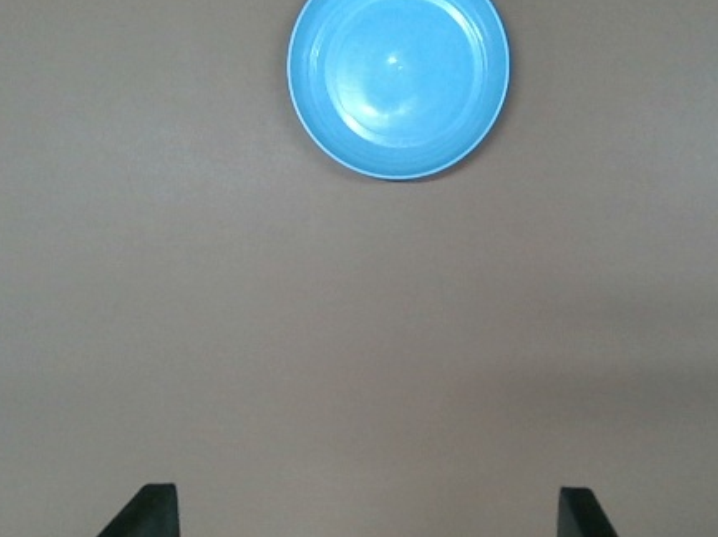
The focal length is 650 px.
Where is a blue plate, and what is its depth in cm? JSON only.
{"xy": [397, 48], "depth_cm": 58.8}
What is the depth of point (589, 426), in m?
0.62
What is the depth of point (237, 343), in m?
0.63
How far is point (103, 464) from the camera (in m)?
0.64
